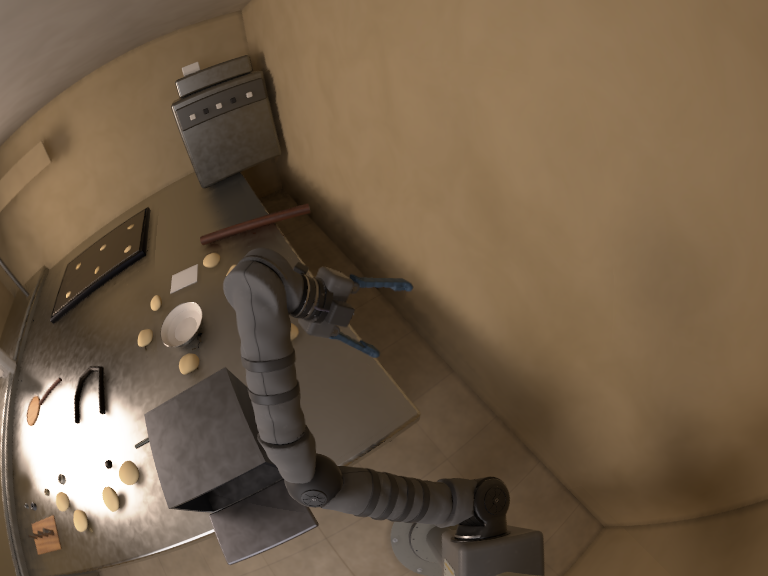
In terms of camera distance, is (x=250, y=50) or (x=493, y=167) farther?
(x=250, y=50)

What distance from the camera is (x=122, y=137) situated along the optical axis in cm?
201.2

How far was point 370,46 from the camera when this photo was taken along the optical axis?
1010 mm

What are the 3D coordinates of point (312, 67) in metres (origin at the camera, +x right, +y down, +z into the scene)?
(-0.469, -1.446, 1.498)

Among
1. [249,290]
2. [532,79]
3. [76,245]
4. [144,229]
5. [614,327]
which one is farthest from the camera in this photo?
[76,245]

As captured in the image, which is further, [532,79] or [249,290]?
[532,79]

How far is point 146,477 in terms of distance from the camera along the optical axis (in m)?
0.82

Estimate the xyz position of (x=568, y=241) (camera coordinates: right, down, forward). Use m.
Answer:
(0.580, -0.146, 0.786)

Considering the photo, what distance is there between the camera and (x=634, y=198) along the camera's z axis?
0.53 m

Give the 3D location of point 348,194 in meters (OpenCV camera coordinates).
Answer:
(-0.258, -0.680, 2.042)

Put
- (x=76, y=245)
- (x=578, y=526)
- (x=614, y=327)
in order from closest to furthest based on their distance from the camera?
(x=614, y=327)
(x=578, y=526)
(x=76, y=245)

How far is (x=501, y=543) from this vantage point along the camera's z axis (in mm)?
370

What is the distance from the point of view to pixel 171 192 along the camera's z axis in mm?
2586

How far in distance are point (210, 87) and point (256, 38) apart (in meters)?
0.76

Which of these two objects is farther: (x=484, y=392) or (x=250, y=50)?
(x=250, y=50)

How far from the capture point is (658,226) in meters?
0.50

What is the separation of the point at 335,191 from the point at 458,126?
57.81 inches

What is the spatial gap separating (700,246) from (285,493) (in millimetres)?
1435

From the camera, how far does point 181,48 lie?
182.9 centimetres

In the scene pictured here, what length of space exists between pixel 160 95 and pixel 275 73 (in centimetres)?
146.8

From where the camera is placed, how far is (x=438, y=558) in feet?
2.37

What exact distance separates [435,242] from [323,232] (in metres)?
1.91

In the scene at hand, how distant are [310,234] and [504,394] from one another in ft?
8.08
